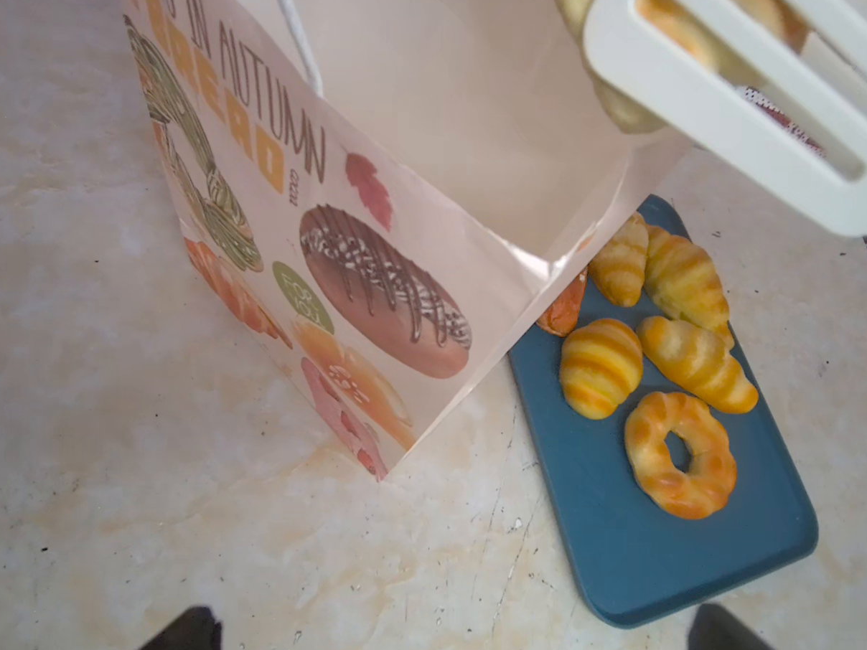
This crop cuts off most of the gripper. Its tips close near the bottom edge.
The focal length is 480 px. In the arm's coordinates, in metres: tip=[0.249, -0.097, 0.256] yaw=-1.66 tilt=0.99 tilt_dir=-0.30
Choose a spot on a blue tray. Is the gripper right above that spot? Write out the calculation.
Blue tray: at (652, 563)
Going straight down, the gripper lands at: (330, 637)
Offset right in the picture ≈ 0.248 m
Offset up in the picture ≈ 0.047 m
Picture right, in the arm's axes = (cos(yaw), sin(yaw)) = (cos(-1.66), sin(-1.66)) = (-0.089, -0.996)
Picture up, in the arm's axes = (-sin(yaw), cos(yaw)) = (0.996, -0.089)
Move = offset right × picture right + offset up × picture up = 0.248 × (-0.089, -0.996) + 0.047 × (0.996, -0.089) = (0.025, -0.251) m
New position = tip + move = (0.249, -0.097) + (0.025, -0.251) = (0.274, -0.348) m
Length of the move = √(0.025² + (-0.251)²) = 0.252 m
Lined up (within 0.02 m)? 0.252 ≥ 0.02, so no
